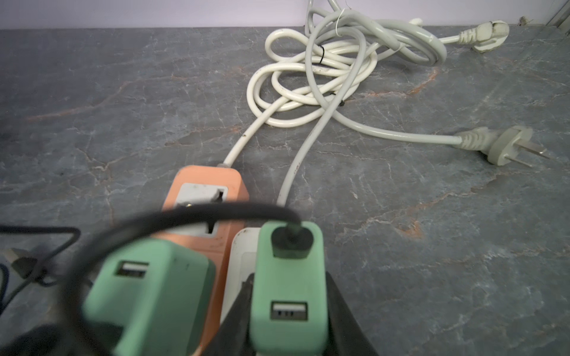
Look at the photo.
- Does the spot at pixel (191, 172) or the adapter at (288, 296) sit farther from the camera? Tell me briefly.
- The spot at pixel (191, 172) lies farther out.
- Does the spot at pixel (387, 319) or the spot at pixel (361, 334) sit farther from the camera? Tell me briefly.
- The spot at pixel (387, 319) lies farther out.
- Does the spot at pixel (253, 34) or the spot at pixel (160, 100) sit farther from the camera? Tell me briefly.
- The spot at pixel (253, 34) lies farther out.
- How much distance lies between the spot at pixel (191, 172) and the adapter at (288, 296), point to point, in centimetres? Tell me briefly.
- 11.5 cm or so.
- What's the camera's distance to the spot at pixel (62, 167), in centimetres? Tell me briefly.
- That's 19.0 cm.
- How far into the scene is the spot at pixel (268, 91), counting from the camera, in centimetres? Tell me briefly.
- 24.0 cm from the camera.
